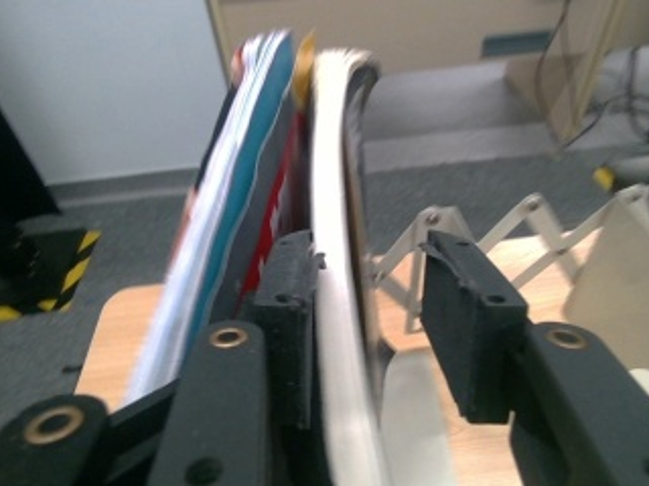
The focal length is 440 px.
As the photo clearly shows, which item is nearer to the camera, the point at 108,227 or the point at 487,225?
the point at 487,225

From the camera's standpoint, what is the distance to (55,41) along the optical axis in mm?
1276

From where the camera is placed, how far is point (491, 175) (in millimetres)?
1547

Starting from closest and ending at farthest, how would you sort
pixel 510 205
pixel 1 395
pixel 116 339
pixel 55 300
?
pixel 116 339
pixel 1 395
pixel 55 300
pixel 510 205

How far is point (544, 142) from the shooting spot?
1.66 metres

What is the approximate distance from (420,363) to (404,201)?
114.7 centimetres

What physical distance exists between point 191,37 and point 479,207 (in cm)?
103.0

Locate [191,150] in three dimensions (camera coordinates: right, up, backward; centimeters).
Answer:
(-47.3, 32.9, -156.6)

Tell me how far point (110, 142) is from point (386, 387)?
1.49 m

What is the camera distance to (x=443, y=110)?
6.141 feet

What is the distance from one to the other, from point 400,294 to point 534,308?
0.497 feet

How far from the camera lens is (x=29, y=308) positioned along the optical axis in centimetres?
130.0

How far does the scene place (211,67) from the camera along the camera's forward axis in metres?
1.35

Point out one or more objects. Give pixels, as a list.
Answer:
- thin white-edged book (341,203)

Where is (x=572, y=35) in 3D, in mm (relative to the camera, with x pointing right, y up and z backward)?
(792, 663, -1390)

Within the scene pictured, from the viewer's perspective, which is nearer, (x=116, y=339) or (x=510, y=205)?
(x=116, y=339)

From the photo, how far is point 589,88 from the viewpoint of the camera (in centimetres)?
153.9

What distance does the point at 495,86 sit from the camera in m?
1.99
